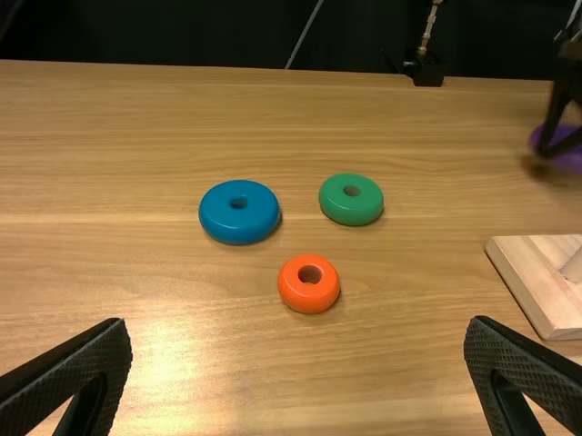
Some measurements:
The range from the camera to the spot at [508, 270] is 267 mm.
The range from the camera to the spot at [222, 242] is 286 mm.
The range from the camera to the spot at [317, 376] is 212 mm.
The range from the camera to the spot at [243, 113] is 451 mm.
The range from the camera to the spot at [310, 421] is 193 mm.
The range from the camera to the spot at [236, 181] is 317 mm.
